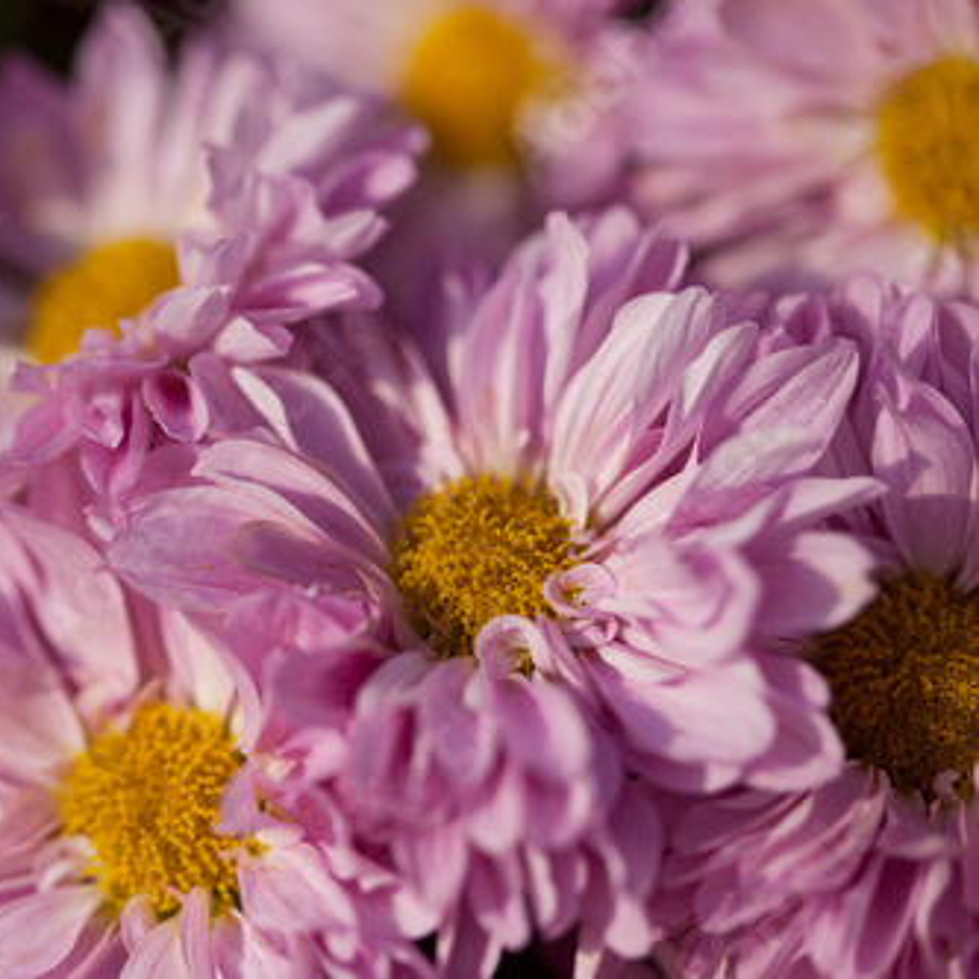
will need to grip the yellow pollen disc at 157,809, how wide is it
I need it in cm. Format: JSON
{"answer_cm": 1.4}
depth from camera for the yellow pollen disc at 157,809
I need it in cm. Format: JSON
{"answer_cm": 15.4}
